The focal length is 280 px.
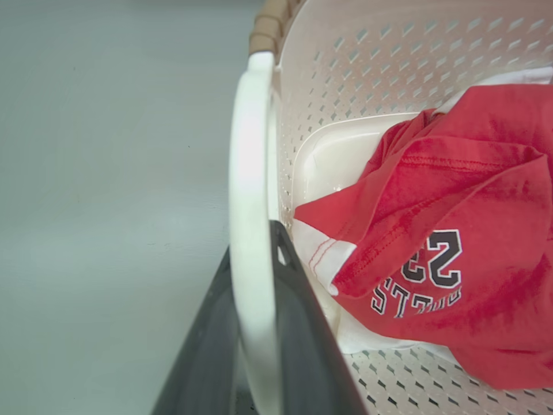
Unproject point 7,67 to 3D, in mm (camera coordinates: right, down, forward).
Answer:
(-352, -185, 325)

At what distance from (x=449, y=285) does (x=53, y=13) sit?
1.726ft

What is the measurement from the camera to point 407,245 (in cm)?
15.8

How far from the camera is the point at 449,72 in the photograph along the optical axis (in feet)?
0.627

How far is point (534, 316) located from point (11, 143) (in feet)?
1.726

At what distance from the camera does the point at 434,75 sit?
0.630 ft

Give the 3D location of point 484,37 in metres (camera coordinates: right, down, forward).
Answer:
(0.126, -0.103, 0.168)

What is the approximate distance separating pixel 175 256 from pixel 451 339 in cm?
27.1

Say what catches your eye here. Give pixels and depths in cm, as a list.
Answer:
- red cloth jersey [465, 230]: 15.9 cm

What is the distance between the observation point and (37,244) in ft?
1.038

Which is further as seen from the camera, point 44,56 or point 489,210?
point 44,56

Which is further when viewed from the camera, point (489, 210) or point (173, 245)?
point (173, 245)

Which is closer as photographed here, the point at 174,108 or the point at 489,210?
the point at 489,210

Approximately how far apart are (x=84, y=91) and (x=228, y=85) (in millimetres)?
184

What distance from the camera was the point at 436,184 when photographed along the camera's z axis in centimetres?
16.3

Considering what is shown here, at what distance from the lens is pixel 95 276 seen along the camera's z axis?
1.036 ft

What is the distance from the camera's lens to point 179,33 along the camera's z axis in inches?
13.73

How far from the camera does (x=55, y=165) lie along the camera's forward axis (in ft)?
1.068
